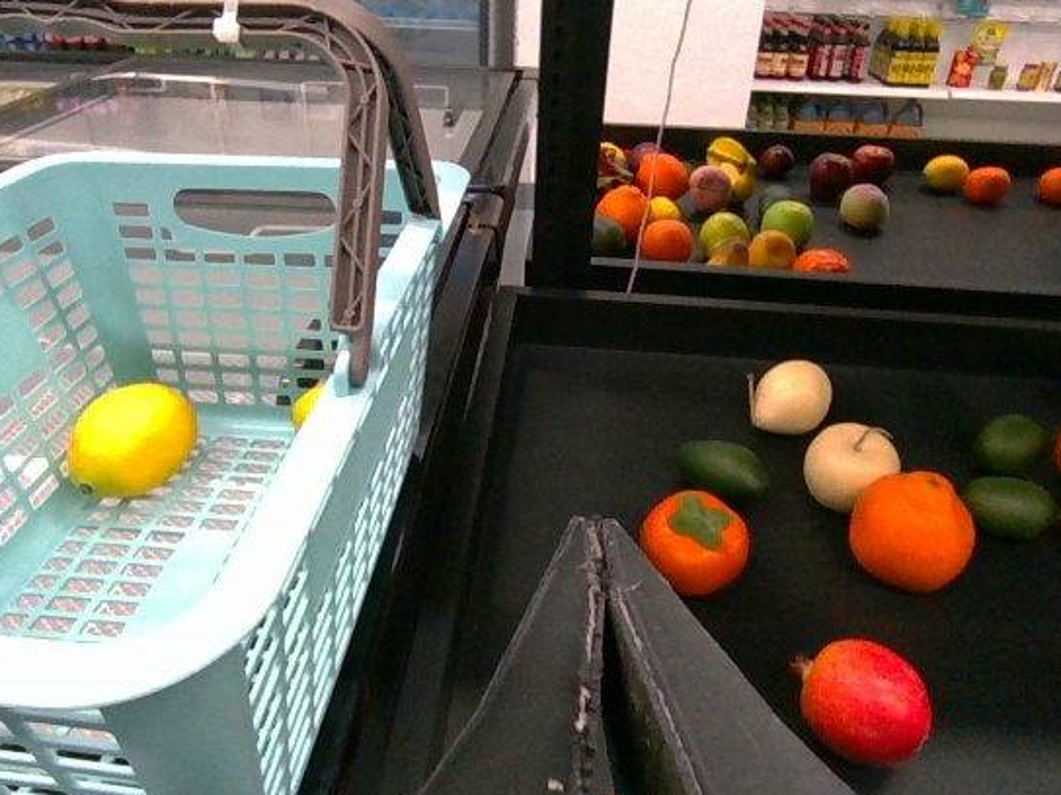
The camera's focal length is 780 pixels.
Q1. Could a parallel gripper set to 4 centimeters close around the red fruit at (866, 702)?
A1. No.

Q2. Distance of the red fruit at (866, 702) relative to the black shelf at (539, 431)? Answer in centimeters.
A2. That's roughly 41.7 centimeters.

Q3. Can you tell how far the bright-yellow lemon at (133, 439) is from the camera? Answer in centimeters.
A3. Somewhere near 46.4 centimeters.

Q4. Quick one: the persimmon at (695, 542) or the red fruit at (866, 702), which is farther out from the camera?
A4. the persimmon

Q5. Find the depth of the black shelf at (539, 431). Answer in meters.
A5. I'd estimate 0.828 meters.

